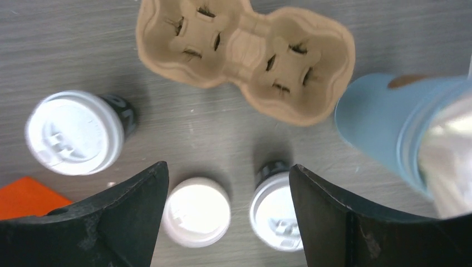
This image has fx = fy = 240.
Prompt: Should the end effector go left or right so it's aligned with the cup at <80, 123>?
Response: Left

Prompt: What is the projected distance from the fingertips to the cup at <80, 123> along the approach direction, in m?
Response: 0.079 meters

